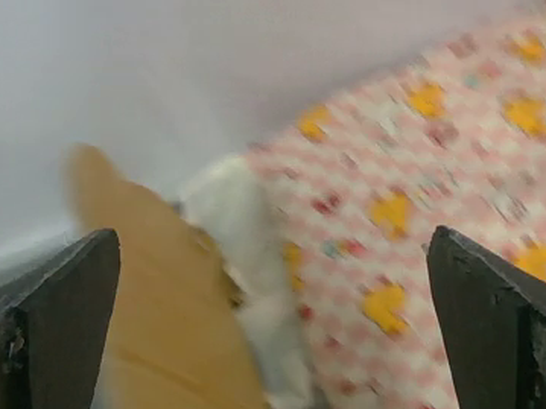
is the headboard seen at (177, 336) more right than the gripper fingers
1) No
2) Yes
1)
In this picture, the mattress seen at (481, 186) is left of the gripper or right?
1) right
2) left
1)
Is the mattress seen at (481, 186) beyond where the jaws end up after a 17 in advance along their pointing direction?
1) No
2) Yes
1)
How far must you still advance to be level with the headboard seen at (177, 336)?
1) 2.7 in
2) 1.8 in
1)
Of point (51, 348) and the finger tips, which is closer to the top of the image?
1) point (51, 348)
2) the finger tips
2)
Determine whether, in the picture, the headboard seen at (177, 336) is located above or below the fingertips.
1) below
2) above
1)
